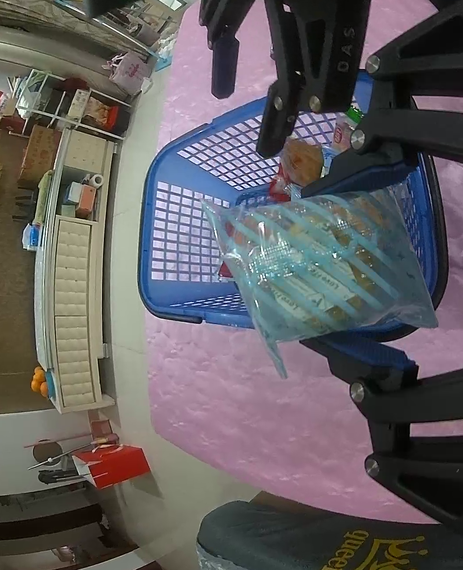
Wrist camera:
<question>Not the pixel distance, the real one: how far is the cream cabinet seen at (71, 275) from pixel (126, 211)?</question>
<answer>My estimate is 481mm.</answer>
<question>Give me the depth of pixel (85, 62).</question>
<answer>1144mm, roughly.</answer>
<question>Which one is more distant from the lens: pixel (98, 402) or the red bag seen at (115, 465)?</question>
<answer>Probably pixel (98, 402).</answer>
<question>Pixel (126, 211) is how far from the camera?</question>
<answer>Approximately 1392mm.</answer>
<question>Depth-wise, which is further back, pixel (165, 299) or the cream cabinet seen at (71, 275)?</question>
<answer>That's the cream cabinet seen at (71, 275).</answer>
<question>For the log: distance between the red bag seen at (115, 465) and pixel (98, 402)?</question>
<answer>It's about 412mm.</answer>
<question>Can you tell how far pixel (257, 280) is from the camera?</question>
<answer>Somewhere near 99mm.</answer>
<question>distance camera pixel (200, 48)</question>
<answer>423mm from the camera.</answer>
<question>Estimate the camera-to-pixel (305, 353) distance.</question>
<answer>287mm.</answer>
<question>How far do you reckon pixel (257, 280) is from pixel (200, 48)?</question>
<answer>Just about 619mm.</answer>
